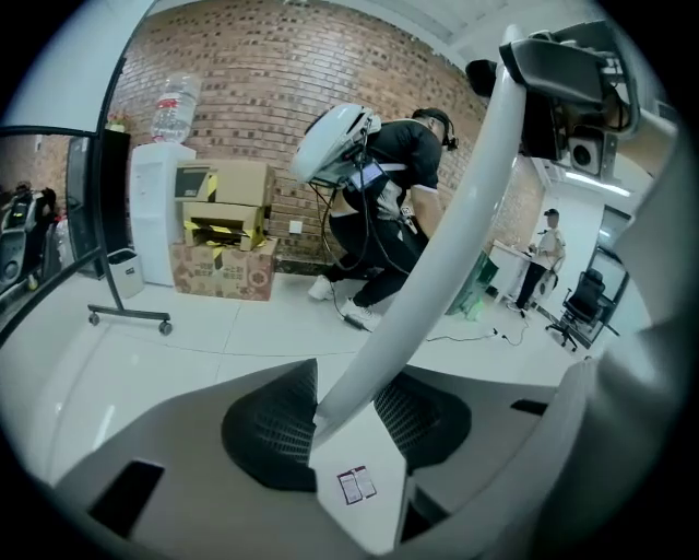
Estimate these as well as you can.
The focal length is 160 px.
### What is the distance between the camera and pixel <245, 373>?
511 millimeters.

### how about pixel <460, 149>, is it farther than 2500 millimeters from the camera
Nope.

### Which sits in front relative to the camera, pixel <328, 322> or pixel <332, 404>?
Pixel <332, 404>.

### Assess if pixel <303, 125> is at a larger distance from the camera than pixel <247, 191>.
Yep.

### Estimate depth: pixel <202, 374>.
438 millimeters.

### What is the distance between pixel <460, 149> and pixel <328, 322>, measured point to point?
1966 millimeters.

